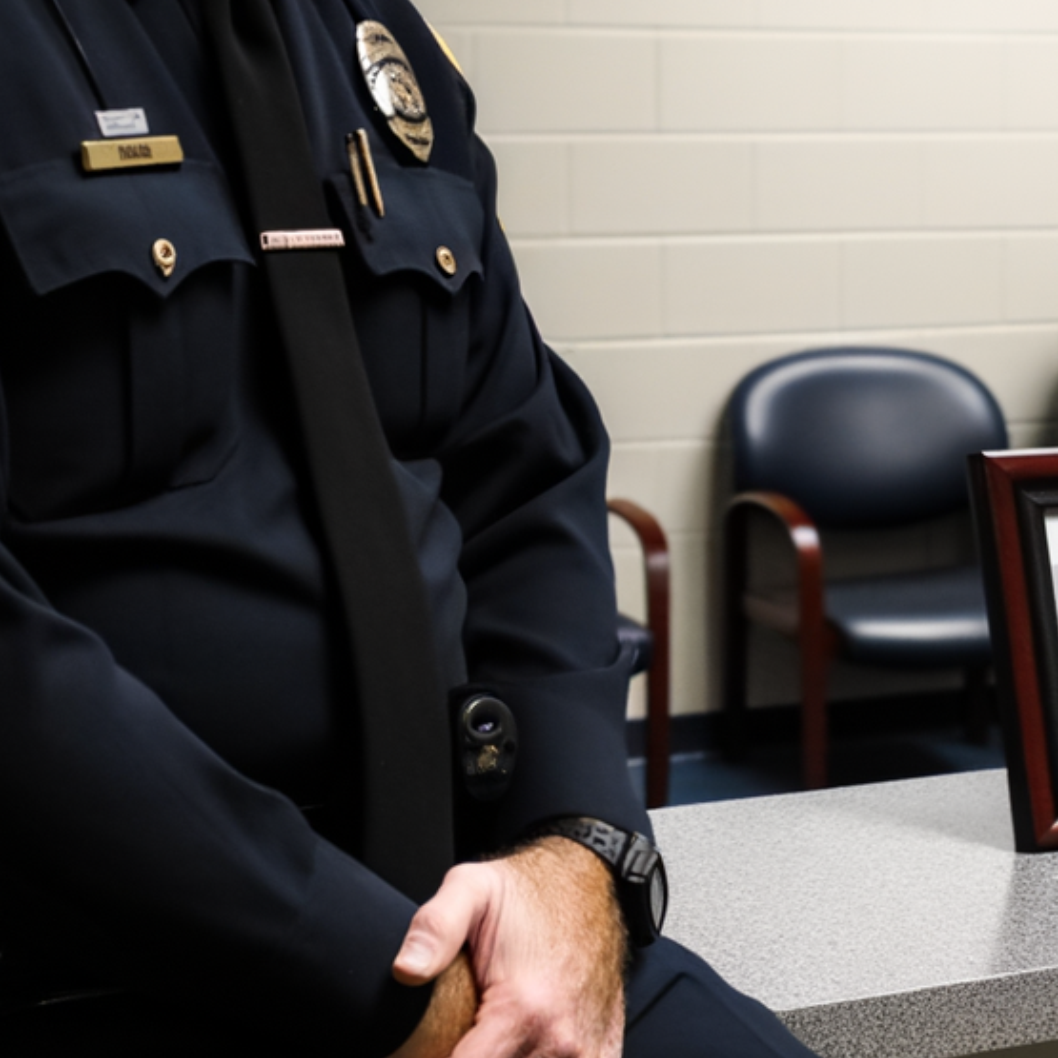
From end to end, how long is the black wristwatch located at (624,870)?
0.06 m end to end.
